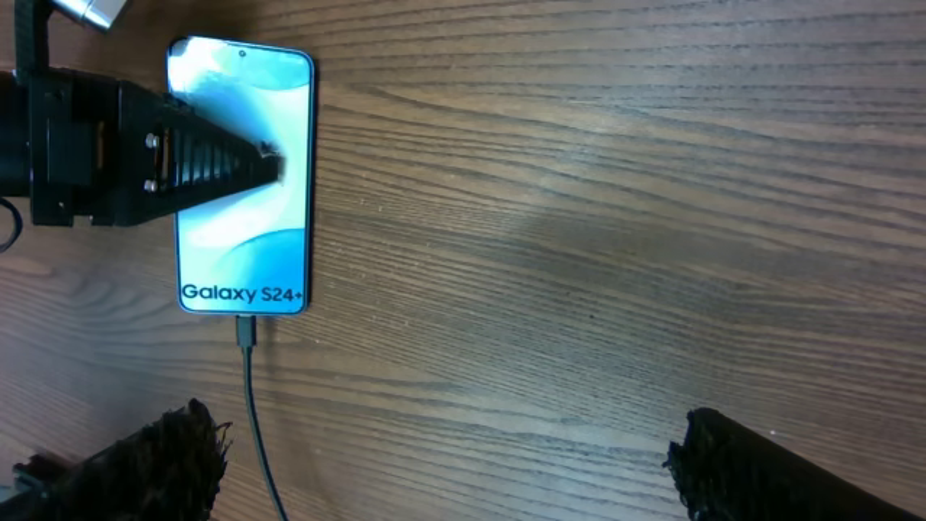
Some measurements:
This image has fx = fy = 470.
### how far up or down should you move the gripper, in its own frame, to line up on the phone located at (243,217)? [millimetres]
25 mm down

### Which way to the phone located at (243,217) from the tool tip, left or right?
Left

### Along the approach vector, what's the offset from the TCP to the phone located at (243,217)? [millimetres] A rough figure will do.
About 198 mm

